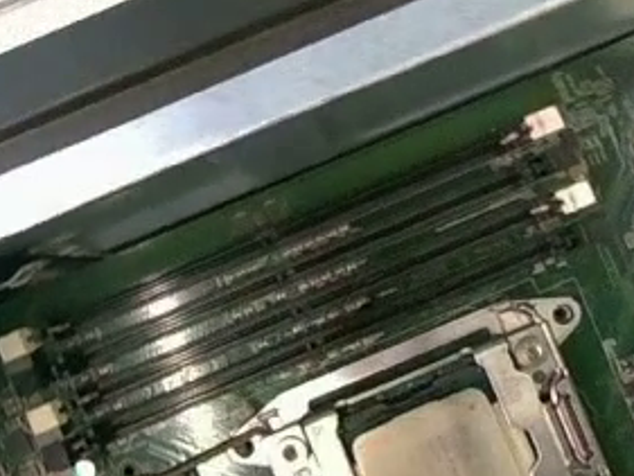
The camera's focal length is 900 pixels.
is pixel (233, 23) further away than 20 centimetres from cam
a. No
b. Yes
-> a.
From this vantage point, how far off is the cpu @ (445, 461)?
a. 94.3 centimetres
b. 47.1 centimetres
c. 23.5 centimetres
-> c.
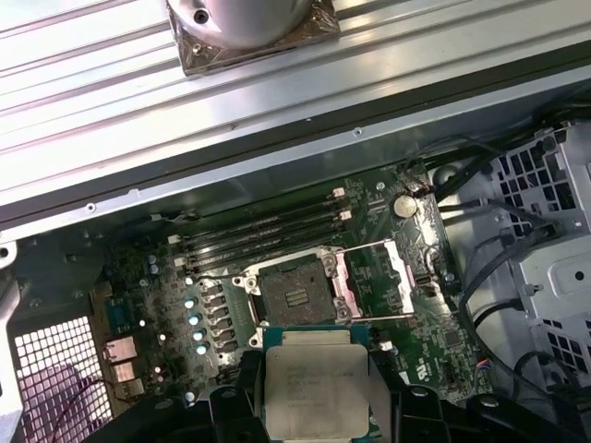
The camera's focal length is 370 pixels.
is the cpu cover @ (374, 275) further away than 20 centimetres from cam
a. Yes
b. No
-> a.
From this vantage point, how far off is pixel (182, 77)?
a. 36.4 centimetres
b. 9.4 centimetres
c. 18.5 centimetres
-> a.
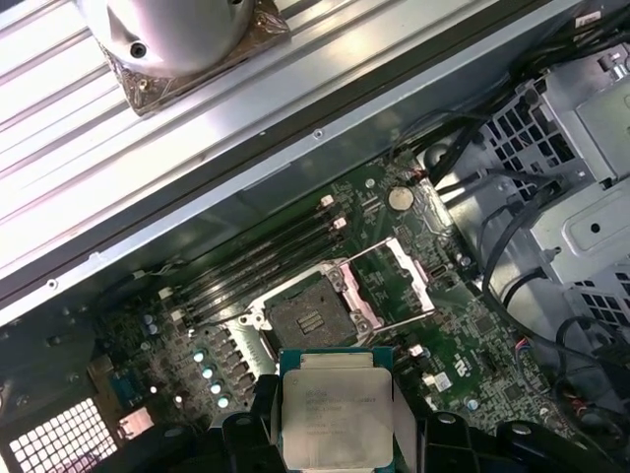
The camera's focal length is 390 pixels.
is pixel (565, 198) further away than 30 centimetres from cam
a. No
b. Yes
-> a.
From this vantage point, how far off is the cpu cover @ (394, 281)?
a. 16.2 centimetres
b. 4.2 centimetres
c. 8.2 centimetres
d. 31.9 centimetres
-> d.
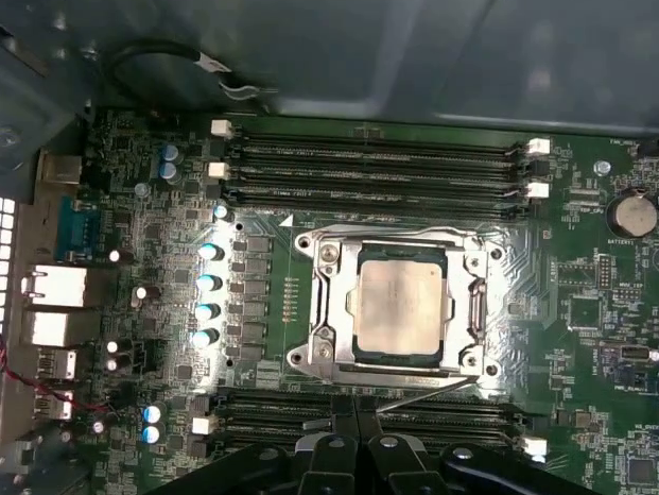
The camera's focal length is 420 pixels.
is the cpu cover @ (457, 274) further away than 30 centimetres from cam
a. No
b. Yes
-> a.
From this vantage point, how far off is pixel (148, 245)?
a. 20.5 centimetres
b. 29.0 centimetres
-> a.
